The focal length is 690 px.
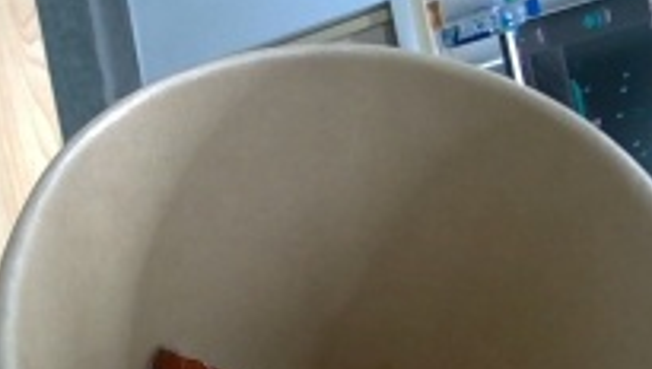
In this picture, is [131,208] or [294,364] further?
[294,364]

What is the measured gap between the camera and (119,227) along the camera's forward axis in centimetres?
9.0

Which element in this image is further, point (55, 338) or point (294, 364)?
point (294, 364)

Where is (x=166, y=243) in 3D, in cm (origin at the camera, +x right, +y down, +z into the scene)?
(-2.4, 0.9, 10.2)

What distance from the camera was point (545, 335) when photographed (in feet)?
0.32

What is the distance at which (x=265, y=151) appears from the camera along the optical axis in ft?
0.34

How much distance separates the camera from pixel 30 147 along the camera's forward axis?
0.44 metres

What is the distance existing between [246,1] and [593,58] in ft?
3.05

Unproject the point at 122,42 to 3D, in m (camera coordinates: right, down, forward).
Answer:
(-0.487, -0.335, 1.648)

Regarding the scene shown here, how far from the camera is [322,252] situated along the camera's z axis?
12.5cm

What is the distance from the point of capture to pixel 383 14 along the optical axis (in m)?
1.50

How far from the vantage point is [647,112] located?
1.87 m

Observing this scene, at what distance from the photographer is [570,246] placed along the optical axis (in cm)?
9.3

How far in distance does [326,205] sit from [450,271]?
0.077ft

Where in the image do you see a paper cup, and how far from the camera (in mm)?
[367, 357], 142 mm

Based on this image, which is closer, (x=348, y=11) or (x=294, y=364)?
(x=294, y=364)

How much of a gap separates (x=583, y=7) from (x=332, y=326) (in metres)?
1.94

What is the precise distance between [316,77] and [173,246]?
3.3cm
